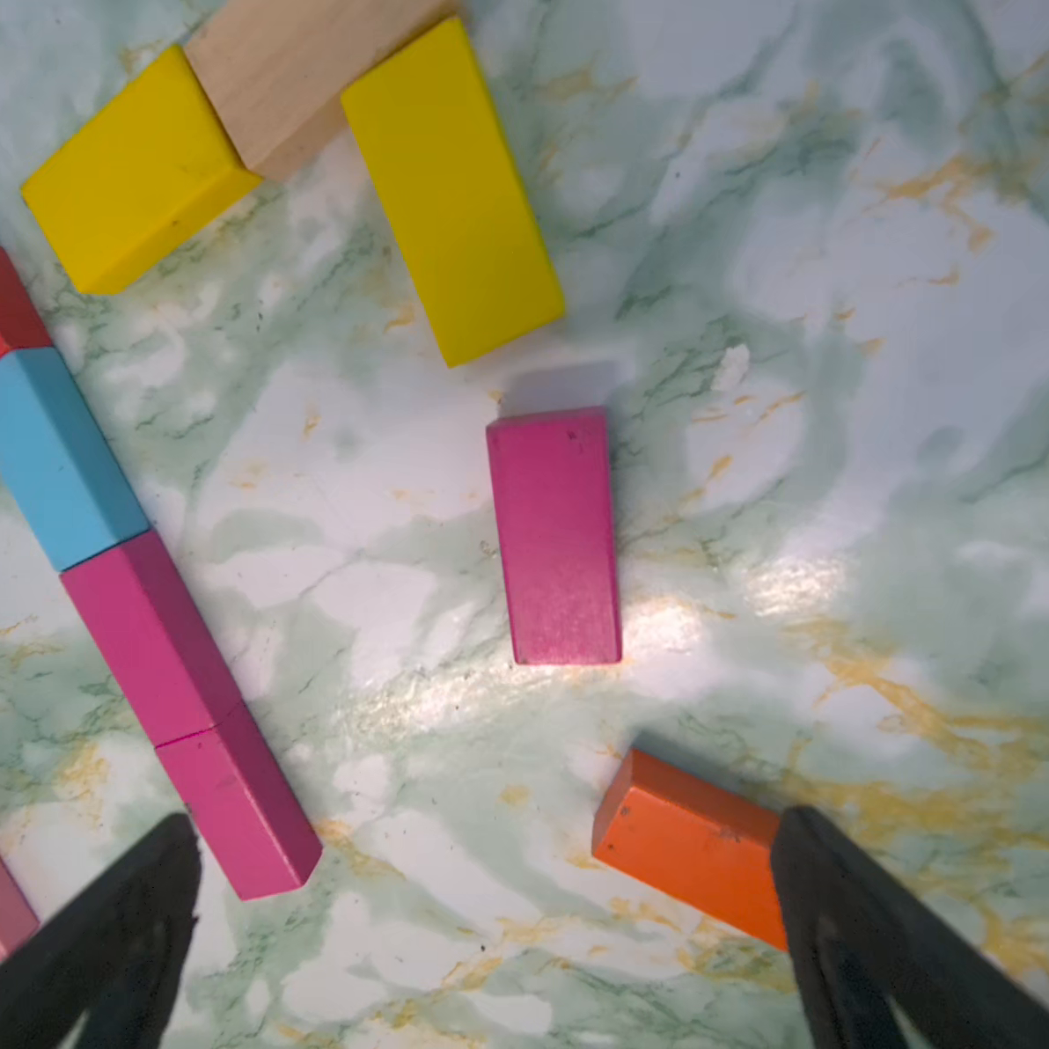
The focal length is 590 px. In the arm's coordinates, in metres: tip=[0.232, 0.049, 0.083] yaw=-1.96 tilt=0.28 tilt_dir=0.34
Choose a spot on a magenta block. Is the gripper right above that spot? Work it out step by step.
Magenta block: pixel (546, 449)
Spot straight below the gripper: (518, 654)
Error right in the image ≈ 0.005 m
Error up in the image ≈ 0.051 m
Image right, in the arm's axes = (cos(yaw), sin(yaw)) = (cos(-1.96), sin(-1.96)) = (-0.379, -0.925)
Image up, in the arm's axes = (-sin(yaw), cos(yaw)) = (0.925, -0.379)
Move = error right · image right + error up · image up = 0.005 · (-0.379, -0.925) + 0.051 · (0.925, -0.379) = (0.045, -0.024) m
New position = tip + move = (0.232, 0.049) + (0.045, -0.024) = (0.277, 0.025) m
Length of the move = √(0.045² + (-0.024)²) = 0.051 m
Lined up (within 0.02 m)? 0.051 ≥ 0.02, so no
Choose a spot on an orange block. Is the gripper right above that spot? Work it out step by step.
Orange block: pixel (681, 834)
Spot straight below the gripper: (518, 654)
Error right in the image ≈ 0.045 m
Error up in the image ≈ -0.046 m
Image right, in the arm's axes = (cos(yaw), sin(yaw)) = (cos(-1.96), sin(-1.96)) = (-0.379, -0.925)
Image up, in the arm's axes = (-sin(yaw), cos(yaw)) = (0.925, -0.379)
Move = error right · image right + error up · image up = 0.045 · (-0.379, -0.925) + (-0.046) · (0.925, -0.379) = (-0.060, -0.024) m
New position = tip + move = (0.232, 0.049) + (-0.060, -0.024) = (0.172, 0.025) m
Length of the move = √((-0.060)² + (-0.024)²) = 0.065 m
Lined up (within 0.02 m)? 0.065 ≥ 0.02, so no
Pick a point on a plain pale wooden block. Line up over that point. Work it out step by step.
Plain pale wooden block: pixel (276, 53)
Spot straight below the gripper: (518, 654)
Error right in the image ≈ -0.058 m
Error up in the image ≈ 0.132 m
Image right, in the arm's axes = (cos(yaw), sin(yaw)) = (cos(-1.96), sin(-1.96)) = (-0.379, -0.925)
Image up, in the arm's axes = (-sin(yaw), cos(yaw)) = (0.925, -0.379)
Move = error right · image right + error up · image up = -0.058 · (-0.379, -0.925) + 0.132 · (0.925, -0.379) = (0.144, 0.004) m
New position = tip + move = (0.232, 0.049) + (0.144, 0.004) = (0.376, 0.053) m
Length of the move = √(0.144² + 0.004²) = 0.144 m
Lined up before the move (within 0.02 m)? 0.144 ≥ 0.02, so no
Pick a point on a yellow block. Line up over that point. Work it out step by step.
Yellow block: pixel (417, 108)
Spot straight below the gripper: (518, 654)
Error right in the image ≈ -0.025 m
Error up in the image ≈ 0.118 m
Image right, in the arm's axes = (cos(yaw), sin(yaw)) = (cos(-1.96), sin(-1.96)) = (-0.379, -0.925)
Image up, in the arm's axes = (-sin(yaw), cos(yaw)) = (0.925, -0.379)
Move = error right · image right + error up · image up = -0.025 · (-0.379, -0.925) + 0.118 · (0.925, -0.379) = (0.119, -0.022) m
New position = tip + move = (0.232, 0.049) + (0.119, -0.022) = (0.351, 0.027) m
Length of the move = √(0.119² + (-0.022)²) = 0.121 m
Lined up before the move (within 0.02 m)? 0.121 ≥ 0.02, so no
